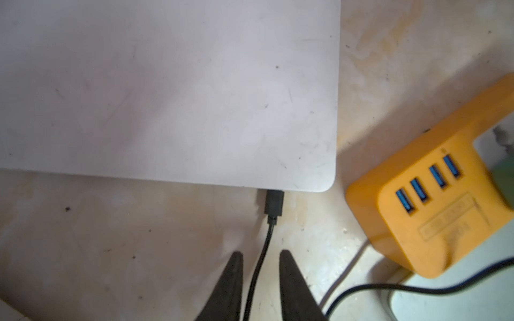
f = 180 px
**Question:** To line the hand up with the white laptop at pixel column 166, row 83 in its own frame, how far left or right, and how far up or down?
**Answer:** left: 55 mm; up: 77 mm

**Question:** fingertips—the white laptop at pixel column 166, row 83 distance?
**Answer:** 109 mm

